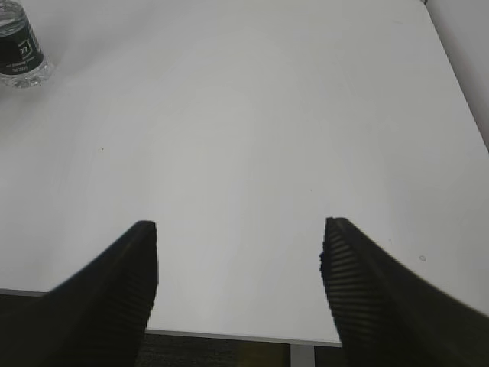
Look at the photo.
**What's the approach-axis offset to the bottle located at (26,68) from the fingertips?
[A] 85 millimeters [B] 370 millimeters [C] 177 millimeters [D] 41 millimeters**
B

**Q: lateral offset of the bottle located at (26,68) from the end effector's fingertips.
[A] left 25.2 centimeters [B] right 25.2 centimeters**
A

